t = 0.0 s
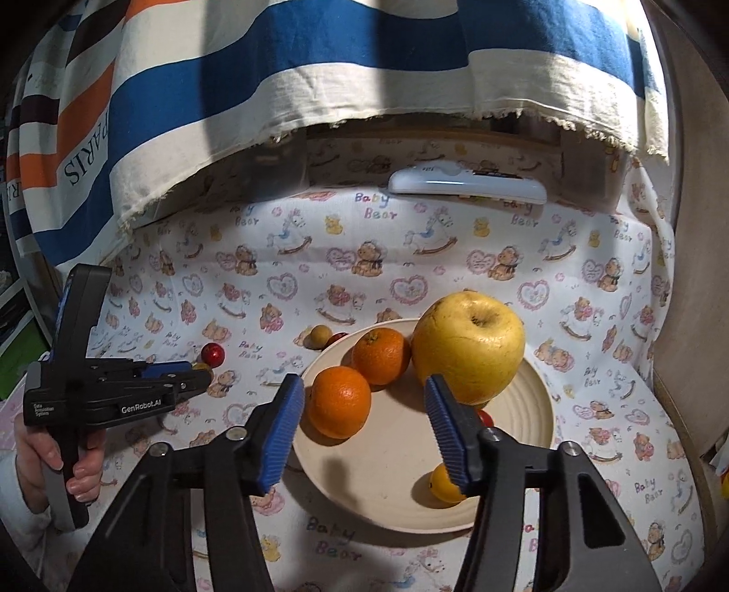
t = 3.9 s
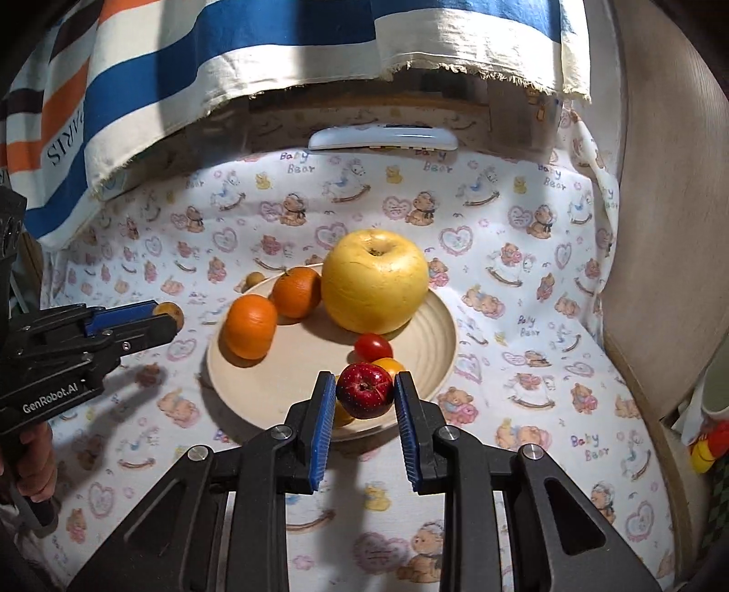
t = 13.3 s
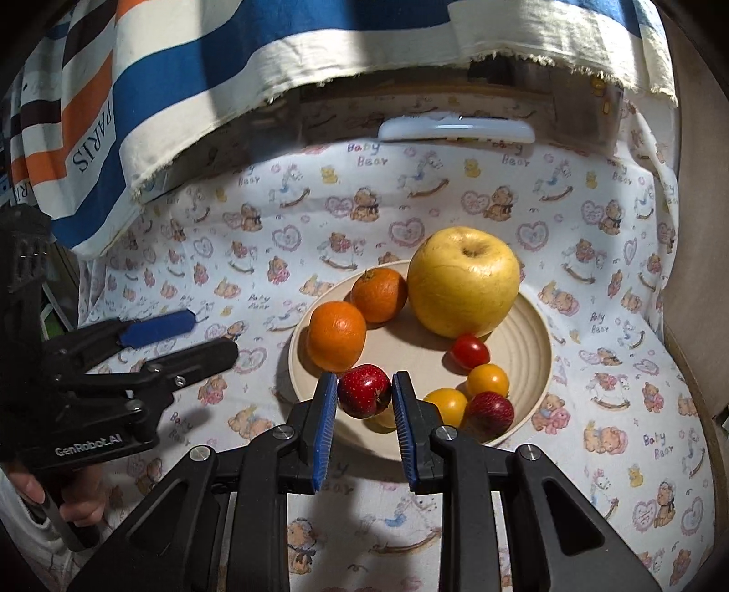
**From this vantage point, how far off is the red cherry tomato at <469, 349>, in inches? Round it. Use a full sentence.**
The red cherry tomato at <469, 349> appears at a camera distance of 7 inches.

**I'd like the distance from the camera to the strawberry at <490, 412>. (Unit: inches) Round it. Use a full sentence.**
The strawberry at <490, 412> is at a depth of 5 inches.

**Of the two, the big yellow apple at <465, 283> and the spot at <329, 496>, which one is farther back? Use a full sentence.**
Of the big yellow apple at <465, 283> and the spot at <329, 496>, the more distant from the viewpoint is the big yellow apple at <465, 283>.

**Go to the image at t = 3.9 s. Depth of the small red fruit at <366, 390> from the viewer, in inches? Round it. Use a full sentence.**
From the lens, the small red fruit at <366, 390> is about 5 inches away.

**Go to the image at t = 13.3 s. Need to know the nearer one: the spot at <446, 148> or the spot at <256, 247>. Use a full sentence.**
Looking at the spot at <446, 148> and the spot at <256, 247>, what sits nearer the lens is the spot at <446, 148>.

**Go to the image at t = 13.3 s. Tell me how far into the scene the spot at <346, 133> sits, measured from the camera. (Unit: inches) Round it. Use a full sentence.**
The depth of the spot at <346, 133> is 11 inches.

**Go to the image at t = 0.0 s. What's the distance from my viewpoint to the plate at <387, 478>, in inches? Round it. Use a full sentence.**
The plate at <387, 478> sits 6 inches from the camera.

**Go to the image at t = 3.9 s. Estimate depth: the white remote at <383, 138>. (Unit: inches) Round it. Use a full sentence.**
The estimated depth of the white remote at <383, 138> from the camera is 9 inches.

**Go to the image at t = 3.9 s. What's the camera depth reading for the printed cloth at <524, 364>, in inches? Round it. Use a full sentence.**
The printed cloth at <524, 364> sits 9 inches from the camera.

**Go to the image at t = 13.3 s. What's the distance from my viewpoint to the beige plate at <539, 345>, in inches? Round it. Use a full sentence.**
In camera coordinates, the beige plate at <539, 345> has a depth of 7 inches.

